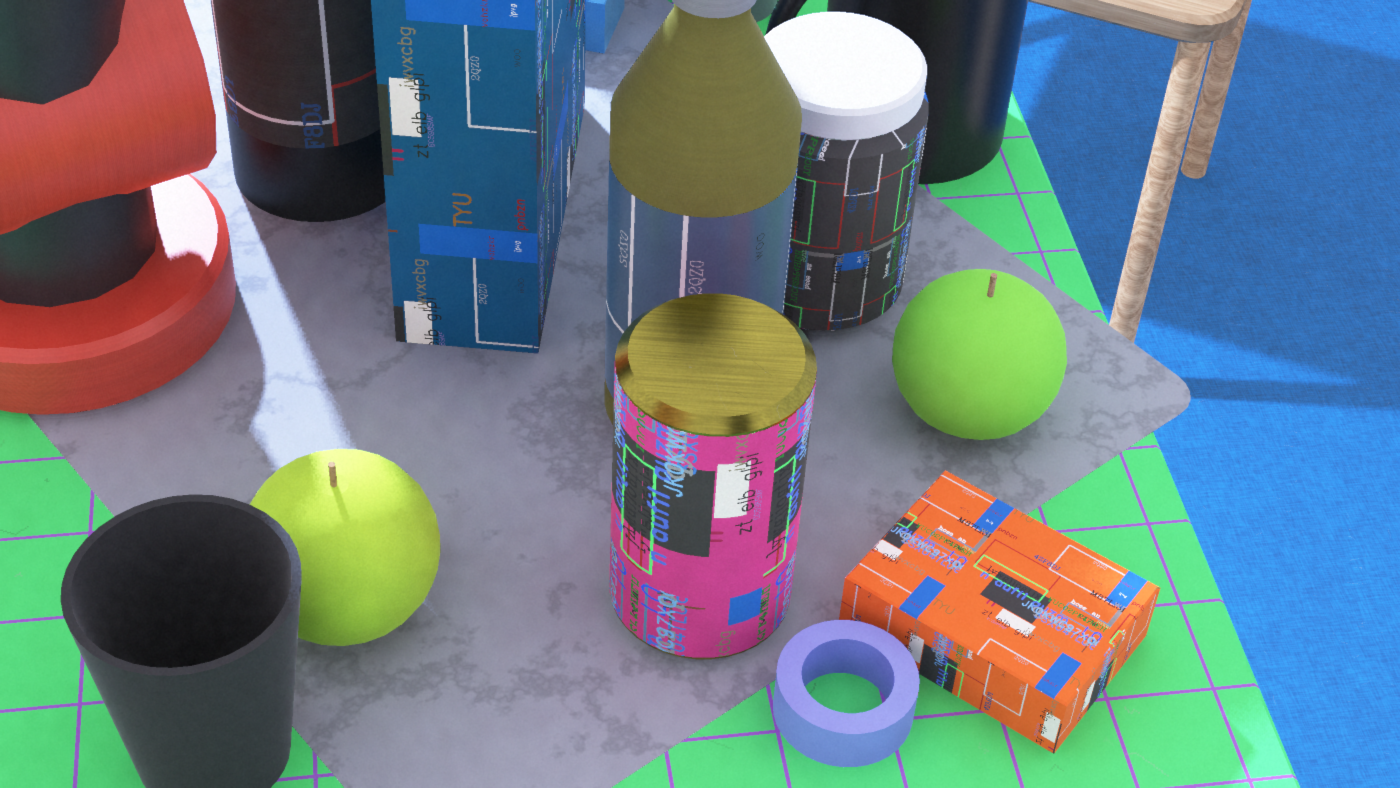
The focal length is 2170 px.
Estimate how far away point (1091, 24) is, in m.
2.665
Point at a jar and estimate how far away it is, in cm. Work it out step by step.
Location: (851, 164)
Opposite edges: (843, 13), (863, 323)
Span in pixels = √((863 − 843)² + (323 − 13)²) = 311 px
Physical span ≈ 12.6 cm
Depth = focal length × physical span ÷ span in pixels = 2170 × 12.6 ÷ 311 = 87.9 cm
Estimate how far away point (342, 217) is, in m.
0.930
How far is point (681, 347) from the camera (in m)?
0.707
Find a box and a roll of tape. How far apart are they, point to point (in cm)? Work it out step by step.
Box: at (1001, 608), depth ≈ 75.7 cm
Roll of tape: at (833, 727), depth ≈ 72.9 cm
Offset across the image ≈ 7.1 cm
Depth offset = 75.7 − 72.9 = 2.8 cm
Total distance = √(offset across the image² + depth offset²) = √(7.1² + 2.8²) = 7.6 cm
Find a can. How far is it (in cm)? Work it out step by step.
Location: (708, 472)
Opposite edges: (612, 473), (804, 478)
Span in pixels = √((804 − 612)² + (478 − 473)²) = 192 px
Physical span ≈ 6.4 cm
Depth = focal length × physical span ÷ span in pixels = 2170 × 6.4 ÷ 192 = 72.3 cm
